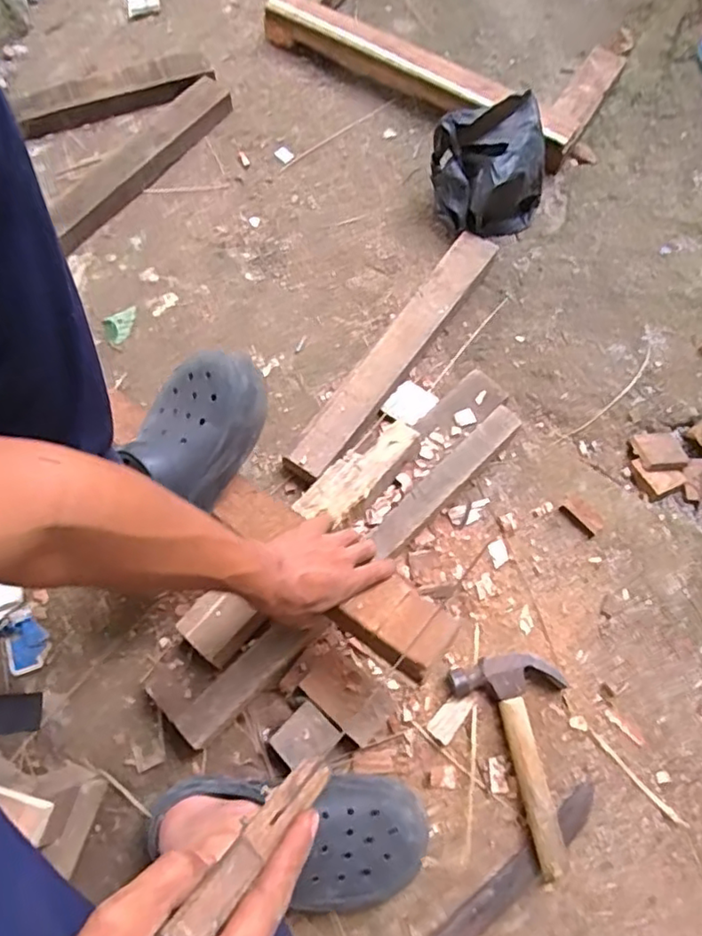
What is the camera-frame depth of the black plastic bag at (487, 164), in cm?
91.3
